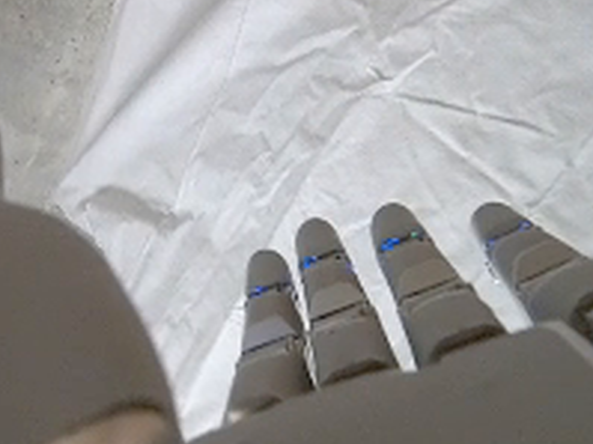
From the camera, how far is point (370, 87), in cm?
That's 67.7 centimetres.

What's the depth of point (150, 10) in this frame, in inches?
It's roughly 38.5 inches from the lens.

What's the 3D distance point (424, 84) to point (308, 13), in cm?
Around 18.3 centimetres, point to point.

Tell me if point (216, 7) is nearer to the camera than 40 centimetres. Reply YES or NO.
NO.

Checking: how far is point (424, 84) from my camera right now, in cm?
Around 63.8 centimetres.

